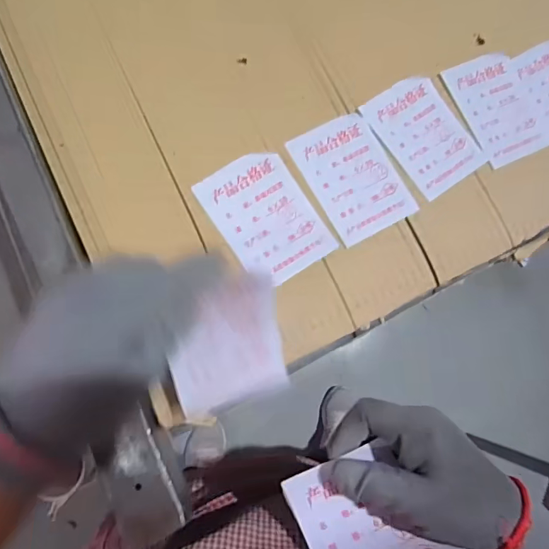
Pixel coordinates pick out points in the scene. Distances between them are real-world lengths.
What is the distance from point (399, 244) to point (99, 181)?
248 mm

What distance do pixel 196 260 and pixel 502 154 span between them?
1.013 ft

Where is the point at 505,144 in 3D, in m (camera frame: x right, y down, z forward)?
(0.212, -0.120, 0.396)

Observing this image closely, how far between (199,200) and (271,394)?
0.922 m

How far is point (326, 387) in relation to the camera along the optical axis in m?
1.187

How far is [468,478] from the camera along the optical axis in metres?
0.254

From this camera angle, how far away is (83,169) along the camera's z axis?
0.341 m

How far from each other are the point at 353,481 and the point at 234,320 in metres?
0.124

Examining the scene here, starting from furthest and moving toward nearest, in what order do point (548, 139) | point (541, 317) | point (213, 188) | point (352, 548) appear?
point (541, 317) > point (548, 139) > point (213, 188) > point (352, 548)

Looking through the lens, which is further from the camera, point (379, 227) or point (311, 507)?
point (379, 227)

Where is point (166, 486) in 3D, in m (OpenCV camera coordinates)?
(-0.070, 0.137, 0.282)

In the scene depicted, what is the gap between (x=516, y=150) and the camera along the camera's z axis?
0.394m

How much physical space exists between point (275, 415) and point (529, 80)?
98.4cm

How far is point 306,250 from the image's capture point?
34.9 cm

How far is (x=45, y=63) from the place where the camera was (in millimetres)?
356

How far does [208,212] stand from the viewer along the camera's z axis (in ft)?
1.130

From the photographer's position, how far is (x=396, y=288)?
355 millimetres

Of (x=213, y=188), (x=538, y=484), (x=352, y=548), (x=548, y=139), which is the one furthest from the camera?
(x=538, y=484)

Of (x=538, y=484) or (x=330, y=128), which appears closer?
(x=330, y=128)

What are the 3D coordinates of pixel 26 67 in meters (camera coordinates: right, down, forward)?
(-0.200, -0.167, 0.352)

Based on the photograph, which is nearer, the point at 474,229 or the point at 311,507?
the point at 311,507

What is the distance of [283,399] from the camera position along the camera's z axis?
3.893 ft

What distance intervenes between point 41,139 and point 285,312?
0.233 m
